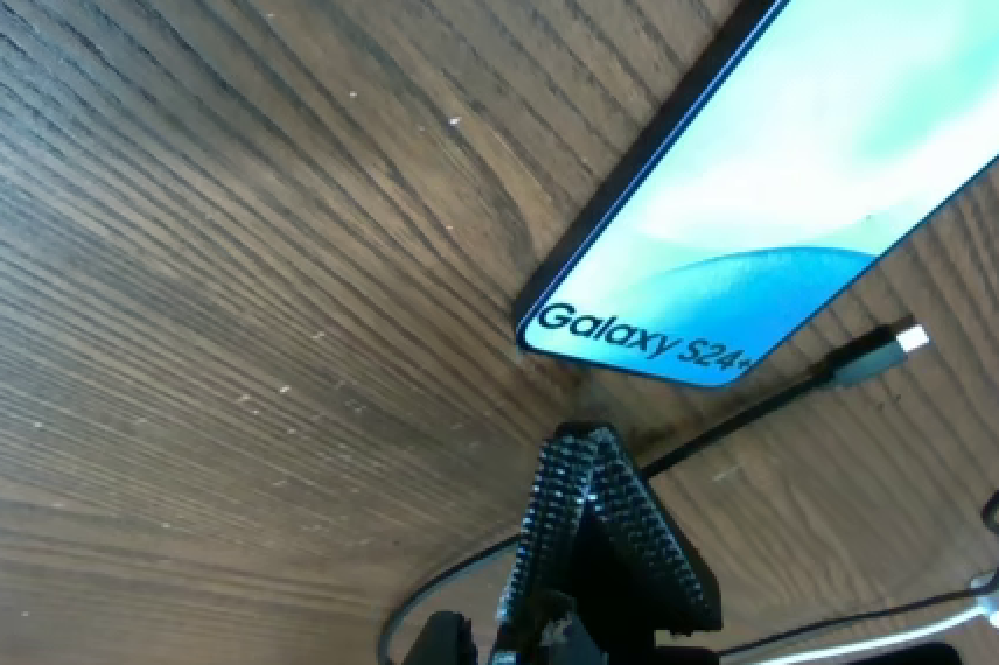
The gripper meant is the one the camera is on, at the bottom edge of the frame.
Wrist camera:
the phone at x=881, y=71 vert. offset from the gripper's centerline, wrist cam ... up 6.3cm
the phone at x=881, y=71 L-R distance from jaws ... right 7.4cm
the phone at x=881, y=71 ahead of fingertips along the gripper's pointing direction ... 7.9cm
